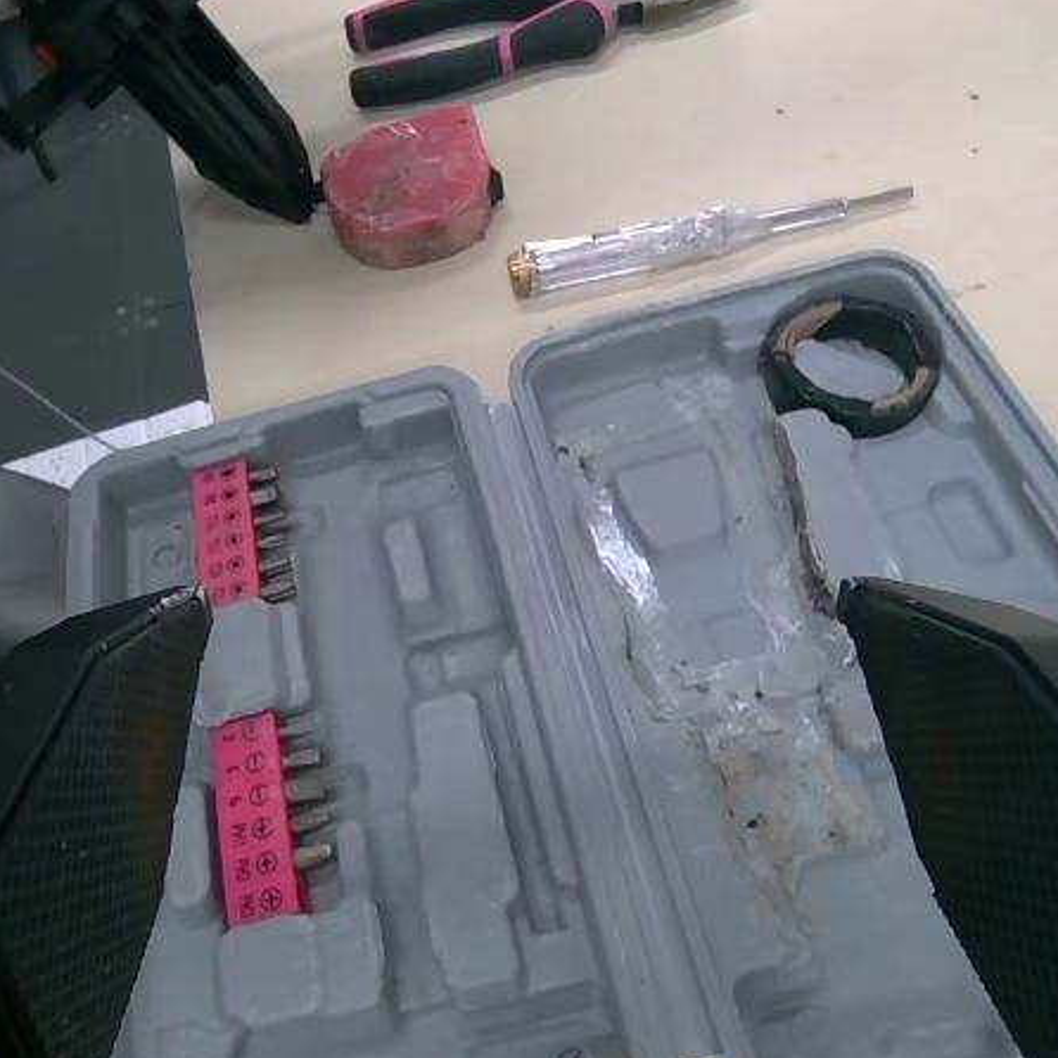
The estimated width of the black tape roll @ [883, 328] is 1.7 inches.
